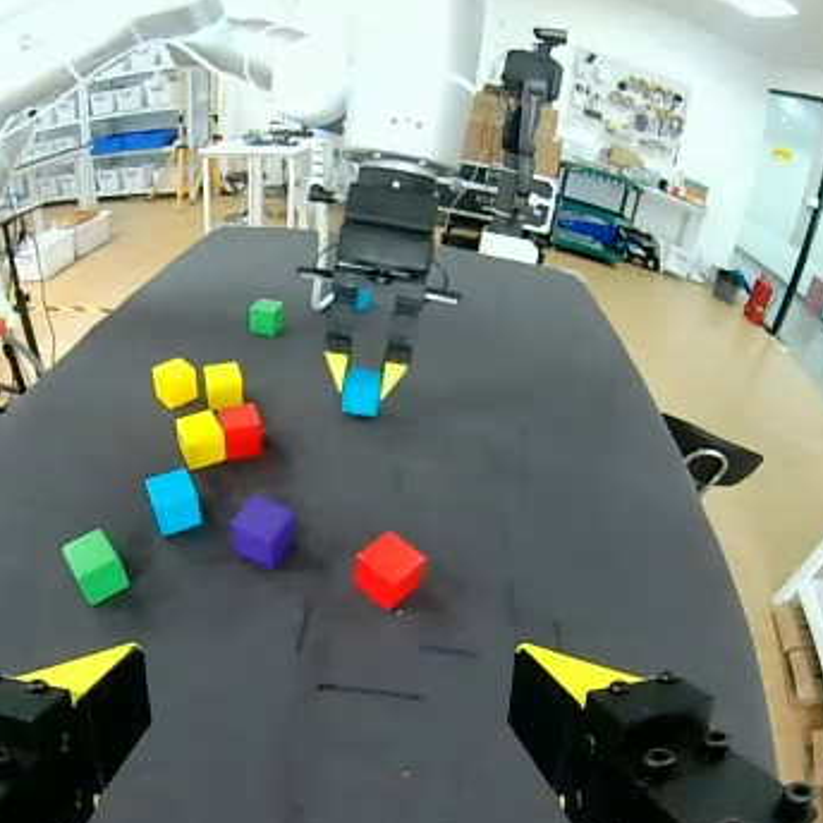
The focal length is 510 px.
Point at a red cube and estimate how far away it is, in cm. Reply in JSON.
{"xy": [386, 568], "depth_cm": 29.1}
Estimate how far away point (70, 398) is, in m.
0.441
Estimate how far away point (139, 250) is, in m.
2.981
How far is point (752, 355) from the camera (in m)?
2.597
